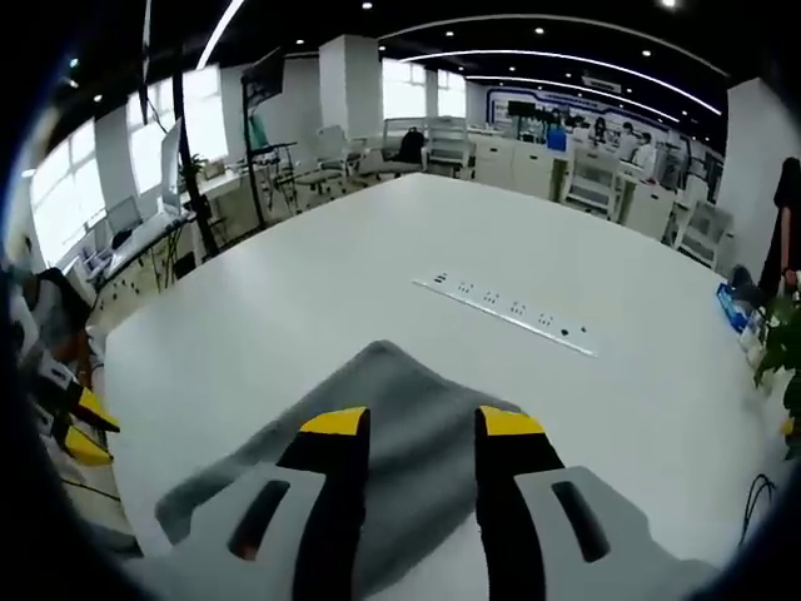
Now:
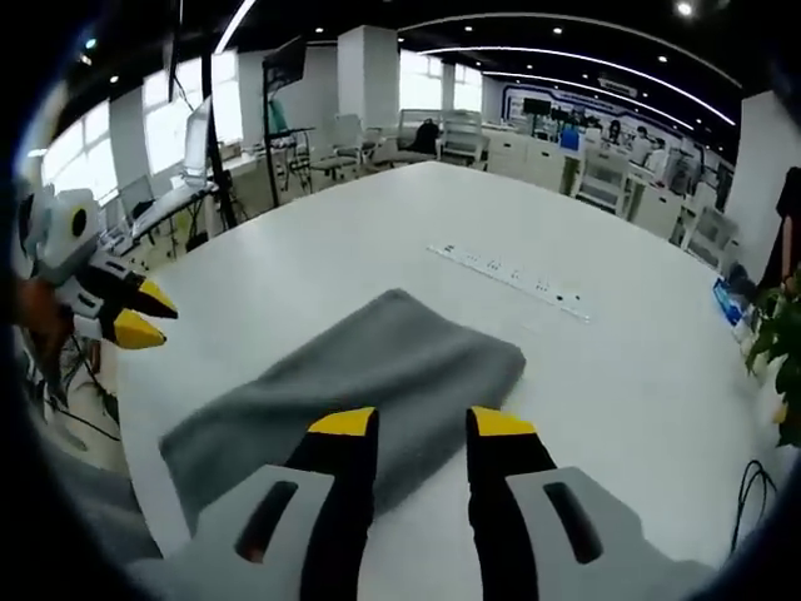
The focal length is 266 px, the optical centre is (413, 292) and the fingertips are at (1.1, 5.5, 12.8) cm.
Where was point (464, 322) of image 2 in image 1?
[458, 377]
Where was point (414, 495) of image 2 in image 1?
[417, 568]
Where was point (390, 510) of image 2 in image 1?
[397, 581]
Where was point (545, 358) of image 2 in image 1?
[552, 404]
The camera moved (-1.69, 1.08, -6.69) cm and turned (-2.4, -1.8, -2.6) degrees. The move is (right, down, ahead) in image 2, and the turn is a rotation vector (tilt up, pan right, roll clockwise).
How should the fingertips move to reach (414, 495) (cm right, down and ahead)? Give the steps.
Match in image 1: (417, 568)
Lens distortion: too large to triangulate
Estimated depth ~ 19.2 cm
Right of the camera ~ 0.1 cm
Down from the camera ~ 18.7 cm
From the fingertips = (right, down, depth) - fingertips = (0.1, 18.7, 19.2) - (1.1, 5.5, 12.8) = (-1.0, 13.2, 6.4) cm
Between the fingers? no
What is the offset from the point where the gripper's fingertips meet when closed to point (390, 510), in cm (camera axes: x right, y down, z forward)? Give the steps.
Match in image 1: (397, 581)
Lens distortion: too large to triangulate
Estimated depth ~ 17.9 cm
Right of the camera ~ -2.1 cm
Down from the camera ~ 19.8 cm
From the fingertips = (right, down, depth) - fingertips = (-2.1, 19.8, 17.9) - (1.1, 5.5, 12.8) = (-3.2, 14.3, 5.1) cm
Between the fingers? no
